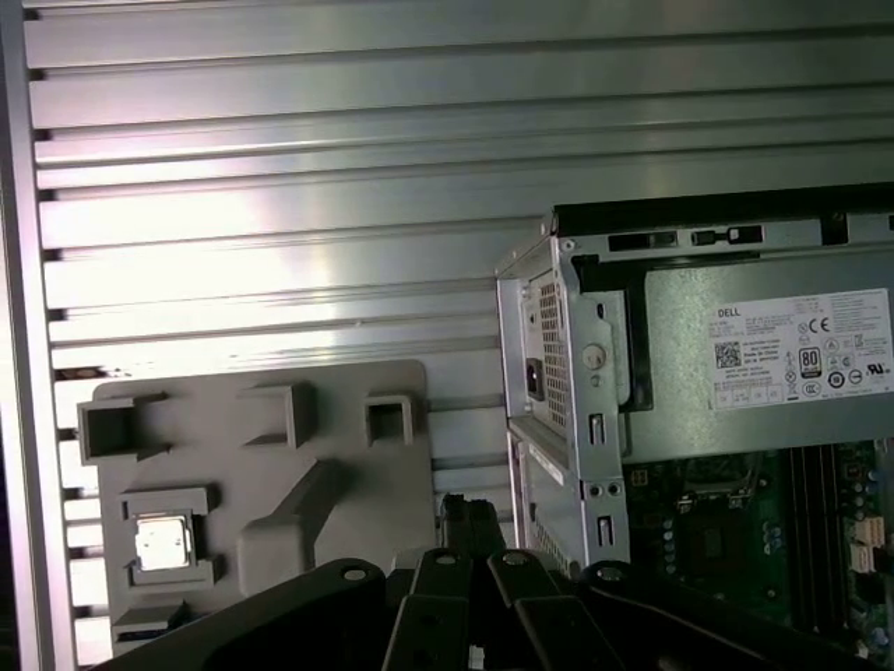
(1) Say the cpu is blown rightward. Does it drift toward the middle or the edge of the image?
Solution: The middle.
(2) If you push the grey fixture toward the centre of the photo, on which side of it are you, right or left?
Solution: Left.
(3) Which half, top or bottom, does the grey fixture occupy after the frame is given a three-quarter turn anticlockwise?
Solution: Top.
(4) Suppose I mirror this picture across its horizontal axis. Would the cpu then appear on the right or left?
Solution: Left.
